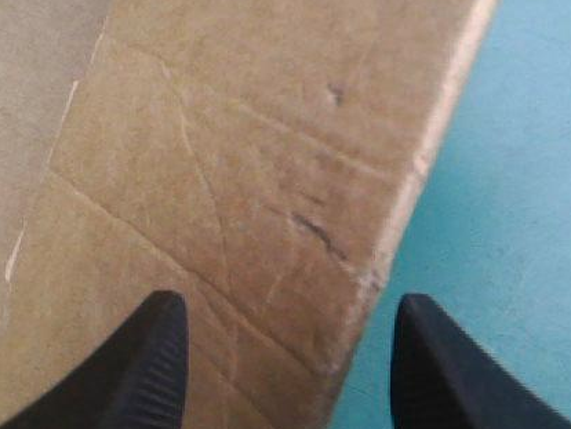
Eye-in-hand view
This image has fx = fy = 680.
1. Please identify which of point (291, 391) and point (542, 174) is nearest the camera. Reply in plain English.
Point (291, 391) is nearer.
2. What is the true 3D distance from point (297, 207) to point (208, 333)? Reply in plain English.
Just about 3.1 centimeters.
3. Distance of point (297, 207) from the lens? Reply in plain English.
Somewhere near 12.3 centimeters.
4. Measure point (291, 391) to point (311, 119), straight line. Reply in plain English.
Just about 4.8 centimeters.
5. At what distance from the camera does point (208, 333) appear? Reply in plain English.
About 13.4 centimeters from the camera.
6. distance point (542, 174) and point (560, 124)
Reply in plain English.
Looks like 1.6 centimeters.
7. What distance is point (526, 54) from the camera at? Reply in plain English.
Roughly 20.0 centimeters from the viewpoint.
